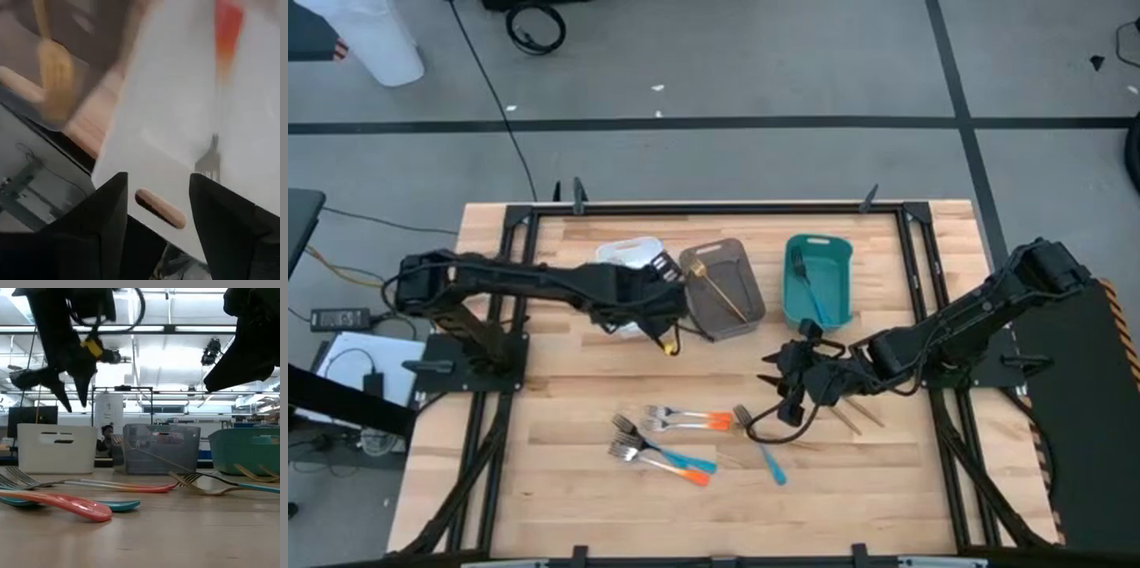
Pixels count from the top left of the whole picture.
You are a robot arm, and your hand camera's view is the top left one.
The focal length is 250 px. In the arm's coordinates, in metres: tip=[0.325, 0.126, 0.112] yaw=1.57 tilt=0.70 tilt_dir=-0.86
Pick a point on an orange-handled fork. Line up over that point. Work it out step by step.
Orange-handled fork: pixel (228, 33)
Going straight down, the gripper lands at: (240, 75)
Offset right in the picture ≈ -0.014 m
Offset up in the picture ≈ 0.026 m
Picture right, in the arm's axes = (cos(yaw), sin(yaw)) = (cos(1.57), sin(1.57)) = (0.001, 1.000)
Picture up, in the arm's axes = (-sin(yaw), cos(yaw)) = (-1.000, 0.001)
Move = offset right * picture right + offset up * picture up = -0.014 * (0.001, 1.000) + 0.026 * (-1.000, 0.001) = (-0.026, -0.014) m
Target = tip + move = (0.325, 0.126) + (-0.026, -0.014) = (0.299, 0.112) m
Distance to move = sqrt((-0.026)^2 + (-0.014)^2) = 0.030 m
Already lined up (within 0.02 m)? 0.030 >= 0.02, so no
